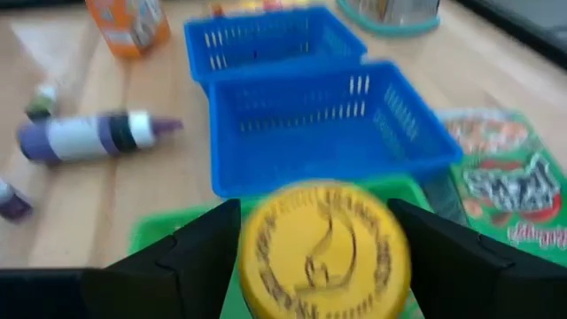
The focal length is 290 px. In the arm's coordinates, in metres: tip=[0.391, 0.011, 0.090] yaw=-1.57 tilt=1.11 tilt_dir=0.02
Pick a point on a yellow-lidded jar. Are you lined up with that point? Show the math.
Yellow-lidded jar: at (323, 250)
Going straight down, the gripper lands at: (308, 292)
Error right in the picture ~ 0.000 m
Error up in the picture ~ -0.029 m (measured in the arm's xy plane; from this camera angle, the point appears above the landing spot)
Picture right, in the arm's axes = (cos(yaw), sin(yaw)) = (cos(-1.57), sin(-1.57)) = (0.001, -1.000)
Picture up, in the arm's axes = (-sin(yaw), cos(yaw)) = (1.000, 0.001)
Move = error right * picture right + error up * picture up = 0.000 * (0.001, -1.000) + (-0.029) * (1.000, 0.001) = (-0.029, 0.000) m
Goal = tip + move = (0.391, 0.011) + (-0.029, 0.000) = (0.362, 0.011) m
Distance to move = sqrt((-0.029)**2 + 0.000**2) = 0.029 m
Lined up (within 0.02 m)? 0.029 >= 0.02, so no
